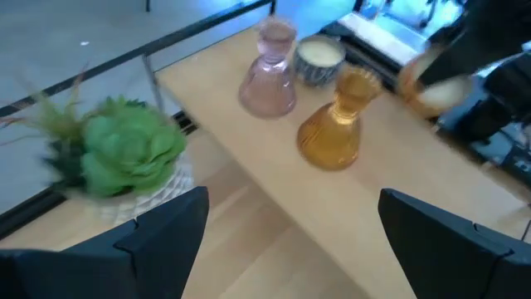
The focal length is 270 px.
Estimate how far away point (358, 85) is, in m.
0.221
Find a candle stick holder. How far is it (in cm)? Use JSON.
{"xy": [328, 135], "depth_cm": 25.9}
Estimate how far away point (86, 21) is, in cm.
191.7
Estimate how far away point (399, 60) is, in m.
0.608
